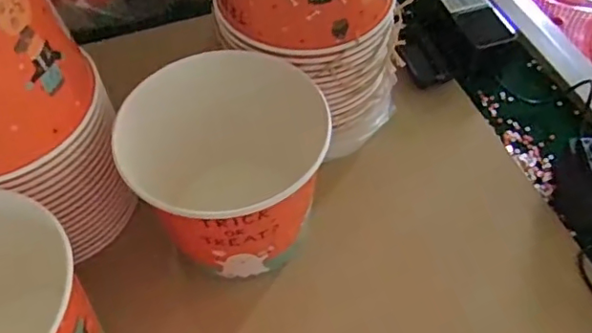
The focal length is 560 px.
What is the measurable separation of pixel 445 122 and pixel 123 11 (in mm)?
425

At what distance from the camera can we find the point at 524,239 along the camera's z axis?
0.514m

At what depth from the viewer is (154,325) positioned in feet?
1.568

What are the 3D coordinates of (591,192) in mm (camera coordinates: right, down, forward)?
(267, 24, 505)

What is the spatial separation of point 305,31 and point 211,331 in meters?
0.269

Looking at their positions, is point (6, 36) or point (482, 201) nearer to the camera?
point (6, 36)

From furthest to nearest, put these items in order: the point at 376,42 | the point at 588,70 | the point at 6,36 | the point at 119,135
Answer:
the point at 588,70, the point at 376,42, the point at 119,135, the point at 6,36

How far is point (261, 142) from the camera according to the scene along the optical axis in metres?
0.503

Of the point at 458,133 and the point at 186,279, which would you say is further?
the point at 458,133

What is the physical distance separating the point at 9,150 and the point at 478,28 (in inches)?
20.23

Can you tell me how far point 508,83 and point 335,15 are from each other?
0.284 m

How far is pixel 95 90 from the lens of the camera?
46.1 cm

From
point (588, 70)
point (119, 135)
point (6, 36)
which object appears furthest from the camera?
point (588, 70)

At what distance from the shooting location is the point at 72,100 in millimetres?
421

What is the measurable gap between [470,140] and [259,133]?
0.234 metres

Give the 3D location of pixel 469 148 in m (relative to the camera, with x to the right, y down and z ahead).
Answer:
(0.180, -0.018, 0.582)

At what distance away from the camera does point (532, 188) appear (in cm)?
54.5

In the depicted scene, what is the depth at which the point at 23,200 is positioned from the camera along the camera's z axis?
39.3cm

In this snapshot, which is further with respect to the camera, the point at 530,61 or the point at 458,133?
the point at 530,61

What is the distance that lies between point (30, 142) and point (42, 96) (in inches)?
1.40

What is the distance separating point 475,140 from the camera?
1.931ft

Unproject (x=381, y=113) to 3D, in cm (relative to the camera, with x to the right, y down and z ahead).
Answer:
(8.9, -5.5, 58.1)

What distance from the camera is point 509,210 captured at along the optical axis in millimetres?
527
